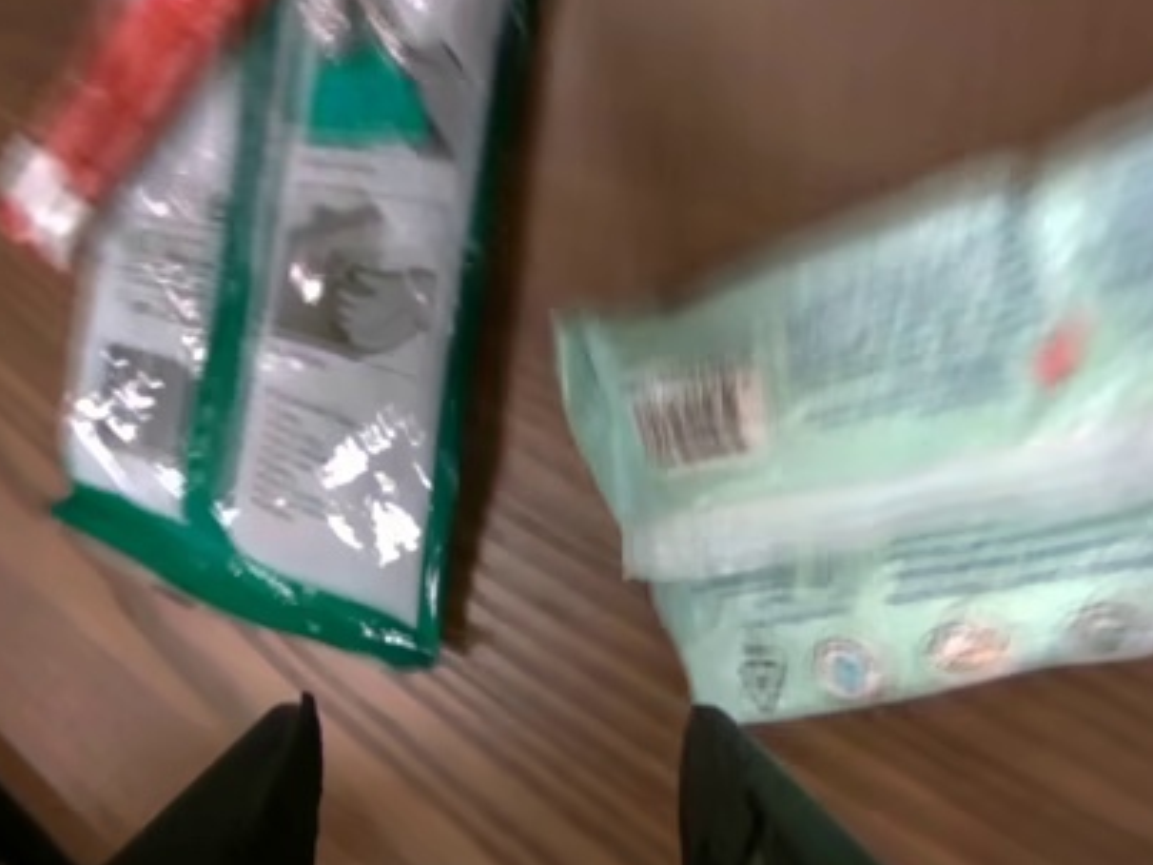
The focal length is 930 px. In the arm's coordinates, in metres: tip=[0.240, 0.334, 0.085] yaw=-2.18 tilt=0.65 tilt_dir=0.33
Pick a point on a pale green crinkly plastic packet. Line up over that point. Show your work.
Pale green crinkly plastic packet: pixel (1131, 286)
Going straight down, the gripper lands at: (726, 590)
Offset right in the picture ≈ 0.056 m
Offset up in the picture ≈ 0.050 m
Picture right, in the arm's axes = (cos(yaw), sin(yaw)) = (cos(-2.18), sin(-2.18)) = (-0.572, -0.820)
Picture up, in the arm's axes = (-sin(yaw), cos(yaw)) = (0.820, -0.572)
Move = offset right × picture right + offset up × picture up = 0.056 × (-0.572, -0.820) + 0.050 × (0.820, -0.572) = (0.009, -0.075) m
Goal = tip + move = (0.240, 0.334) + (0.009, -0.075) = (0.249, 0.259) m
Distance to move = √(0.009² + (-0.075)²) = 0.076 m
Lined up to begin with (within 0.02 m)? 0.076 ≥ 0.02, so no
